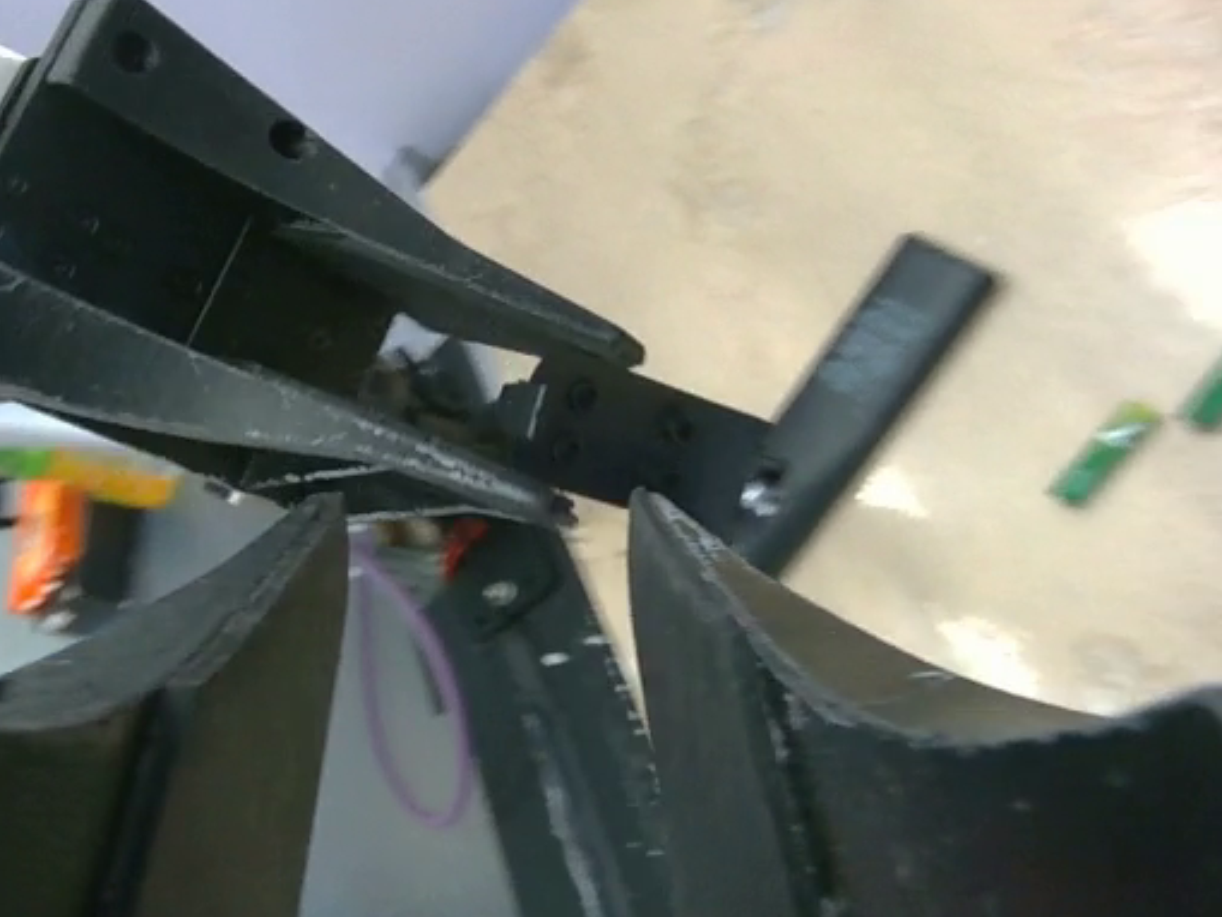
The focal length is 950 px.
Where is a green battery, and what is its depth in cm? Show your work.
Position in the image: (1127, 430)
Edge pixels: (1062, 499), (1148, 405)
Size in the image = sqrt((1148 - 1062)^2 + (499 - 405)^2) = 127 px
Physical size ≈ 4.3 cm
Distance from the camera = focal length * physical size / size in the image = 950 * 4.3 / 127 = 32.2 cm
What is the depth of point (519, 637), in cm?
52.1
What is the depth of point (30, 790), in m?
0.049
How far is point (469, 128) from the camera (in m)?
0.746
